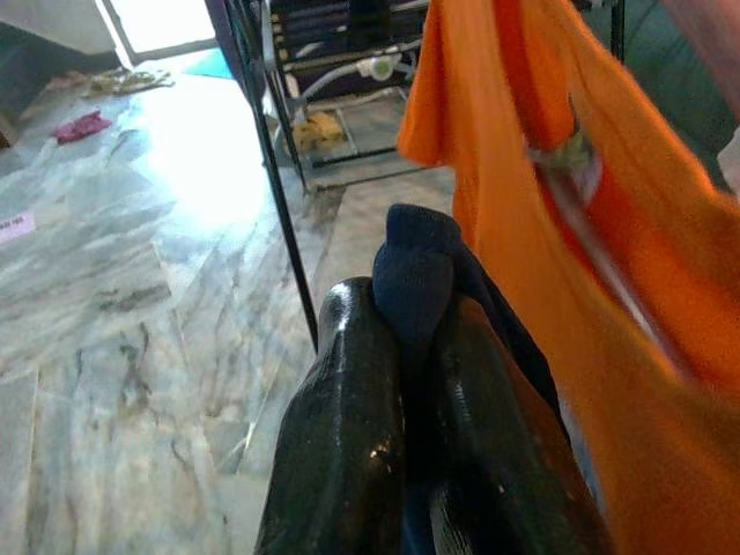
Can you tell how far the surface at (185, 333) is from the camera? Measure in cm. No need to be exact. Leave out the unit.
103
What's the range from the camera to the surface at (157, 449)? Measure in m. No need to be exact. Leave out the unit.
0.84
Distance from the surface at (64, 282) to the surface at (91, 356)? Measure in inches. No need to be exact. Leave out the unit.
12
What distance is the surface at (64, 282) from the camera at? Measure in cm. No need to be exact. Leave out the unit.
120
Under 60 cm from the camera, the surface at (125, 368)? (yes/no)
no
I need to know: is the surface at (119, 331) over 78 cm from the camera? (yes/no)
yes
